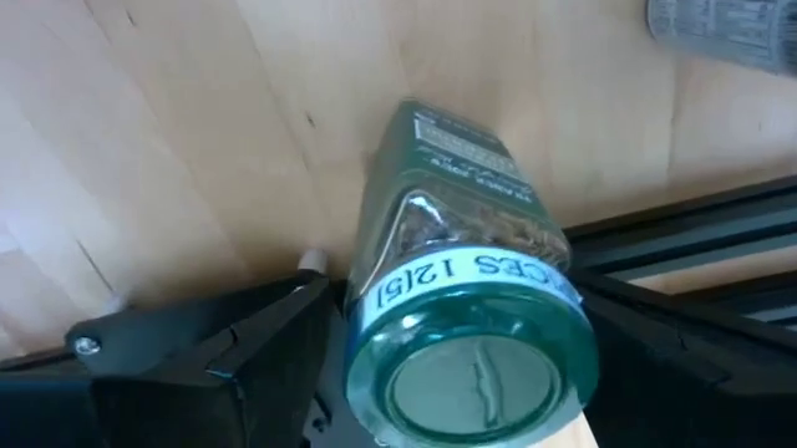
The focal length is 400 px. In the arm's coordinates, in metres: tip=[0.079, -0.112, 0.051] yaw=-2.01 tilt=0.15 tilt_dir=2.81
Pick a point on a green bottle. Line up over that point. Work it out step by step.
Green bottle: at (461, 324)
Where the gripper would land: (439, 298)
Error right in the picture ≈ 0.001 m
Error up in the picture ≈ 0.022 m, ignoring height (the point only appears below the landing spot because of the viewpoint)
Picture right, in the arm's axes = (cos(yaw), sin(yaw)) = (cos(-2.01), sin(-2.01)) = (-0.425, -0.905)
Picture up, in the arm's axes = (-sin(yaw), cos(yaw)) = (0.905, -0.425)
Move = error right × picture right + error up × picture up = 0.001 × (-0.425, -0.905) + 0.022 × (0.905, -0.425) = (0.019, -0.010) m
Target = tip + move = (0.079, -0.112) + (0.019, -0.010) = (0.098, -0.122) m
Length of the move = √(0.019² + (-0.010)²) = 0.021 m
Lined up to begin with (within 0.02 m)? 0.021 ≥ 0.02, so no
